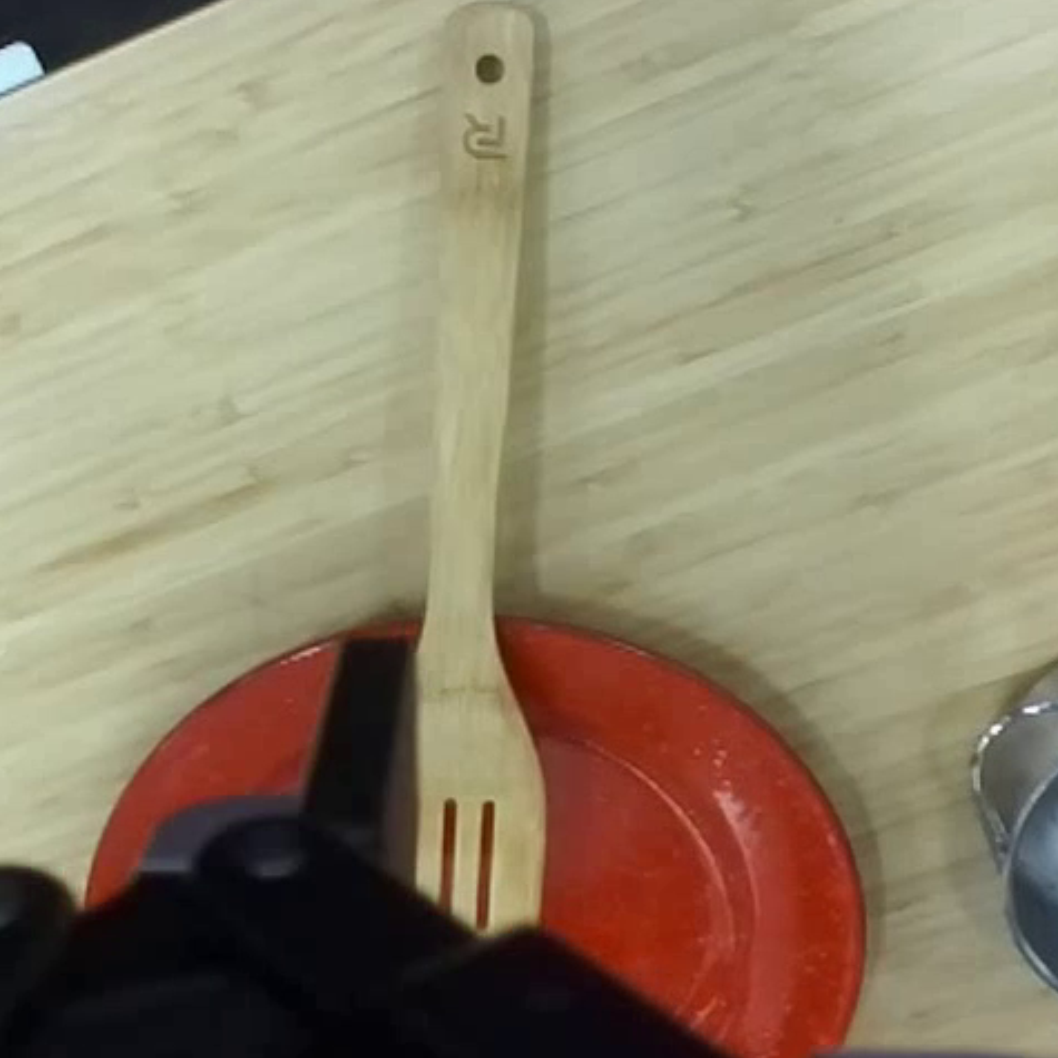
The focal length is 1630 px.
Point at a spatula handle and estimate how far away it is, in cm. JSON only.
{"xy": [491, 32], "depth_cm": 44.3}
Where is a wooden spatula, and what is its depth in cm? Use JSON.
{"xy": [482, 785], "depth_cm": 50.2}
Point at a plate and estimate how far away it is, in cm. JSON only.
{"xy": [700, 856], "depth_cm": 55.0}
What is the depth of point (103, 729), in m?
0.54
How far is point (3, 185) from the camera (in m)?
0.46
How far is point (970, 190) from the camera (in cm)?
46.9
